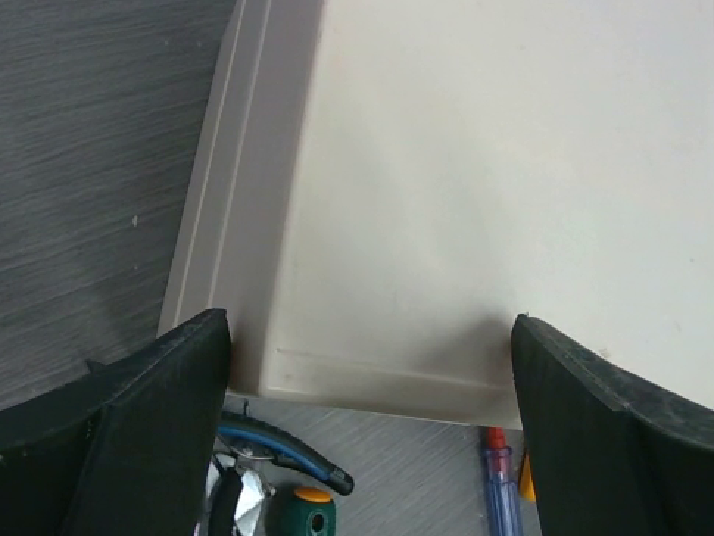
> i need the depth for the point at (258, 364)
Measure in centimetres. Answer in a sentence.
The point at (258, 364) lies at roughly 12.3 cm from the camera.
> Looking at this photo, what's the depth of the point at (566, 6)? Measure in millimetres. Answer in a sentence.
Looking through the camera, the point at (566, 6) is about 177 mm away.
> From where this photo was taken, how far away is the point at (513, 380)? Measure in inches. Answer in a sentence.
From the viewpoint of this photo, the point at (513, 380) is 5.9 in away.
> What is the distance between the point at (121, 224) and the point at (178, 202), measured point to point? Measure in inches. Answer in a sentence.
The point at (121, 224) and the point at (178, 202) are 1.4 in apart.
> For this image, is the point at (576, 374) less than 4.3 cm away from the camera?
no
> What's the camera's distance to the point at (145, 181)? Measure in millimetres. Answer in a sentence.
The camera sees the point at (145, 181) at a depth of 350 mm.
